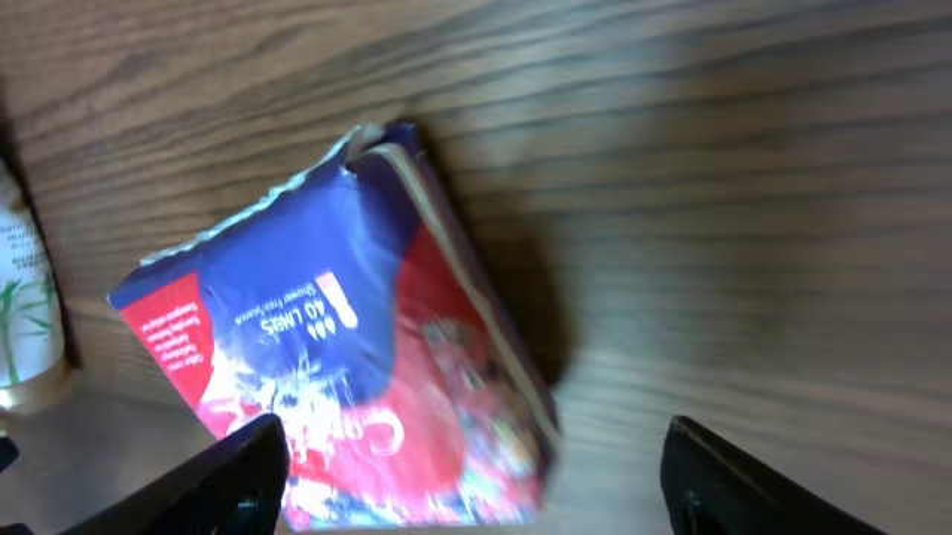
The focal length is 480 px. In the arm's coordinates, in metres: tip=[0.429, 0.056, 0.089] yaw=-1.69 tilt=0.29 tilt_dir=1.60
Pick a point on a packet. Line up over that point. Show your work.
Packet: at (319, 317)
Spot straight below the gripper: (543, 257)
Error right in the picture ≈ -0.055 m
Error up in the picture ≈ -0.002 m
Picture right, in the arm's axes = (cos(yaw), sin(yaw)) = (cos(-1.69), sin(-1.69)) = (-0.119, -0.993)
Picture up, in the arm's axes = (-sin(yaw), cos(yaw)) = (0.993, -0.119)
Move = error right × picture right + error up × picture up = -0.055 × (-0.119, -0.993) + (-0.002) × (0.993, -0.119) = (0.005, 0.055) m
Target = tip + move = (0.429, 0.056) + (0.005, 0.055) = (0.434, 0.111) m
Distance to move = √(0.005² + 0.055²) = 0.055 m
Lined up before moving (within 0.02 m)? 0.055 ≥ 0.02, so no
